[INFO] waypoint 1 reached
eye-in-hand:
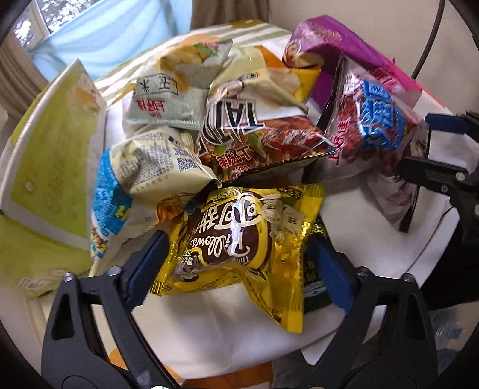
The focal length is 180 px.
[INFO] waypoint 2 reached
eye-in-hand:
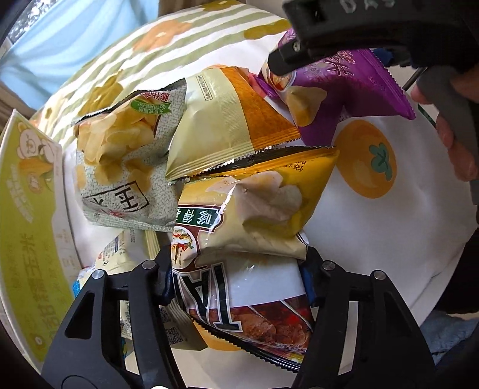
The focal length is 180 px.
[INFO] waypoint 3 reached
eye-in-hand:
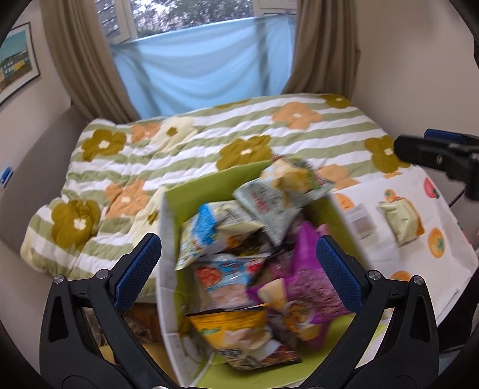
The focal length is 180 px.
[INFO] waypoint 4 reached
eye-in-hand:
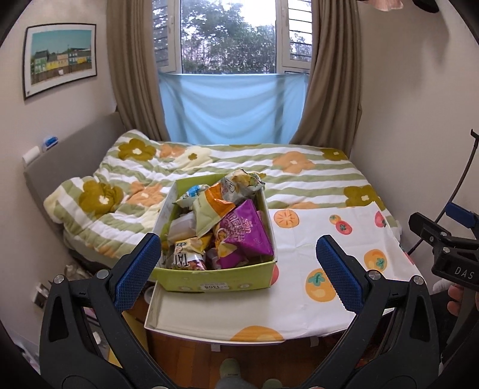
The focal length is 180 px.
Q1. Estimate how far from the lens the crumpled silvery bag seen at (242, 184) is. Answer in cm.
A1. 48.8 cm

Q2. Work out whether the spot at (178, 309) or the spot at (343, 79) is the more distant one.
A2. The spot at (343, 79)

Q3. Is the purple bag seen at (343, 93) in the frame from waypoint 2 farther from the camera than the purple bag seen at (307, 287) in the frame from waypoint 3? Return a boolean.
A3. False

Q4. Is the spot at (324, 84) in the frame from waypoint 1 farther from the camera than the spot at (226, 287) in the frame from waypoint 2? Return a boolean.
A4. True

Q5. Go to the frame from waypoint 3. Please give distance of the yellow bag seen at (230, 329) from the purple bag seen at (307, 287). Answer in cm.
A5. 10.7 cm

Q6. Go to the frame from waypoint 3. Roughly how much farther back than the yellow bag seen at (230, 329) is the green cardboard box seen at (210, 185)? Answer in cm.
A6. 15.3 cm

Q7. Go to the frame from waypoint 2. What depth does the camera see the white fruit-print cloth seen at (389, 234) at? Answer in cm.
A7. 12.6 cm

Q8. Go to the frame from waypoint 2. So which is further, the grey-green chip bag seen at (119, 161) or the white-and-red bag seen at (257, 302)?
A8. The grey-green chip bag

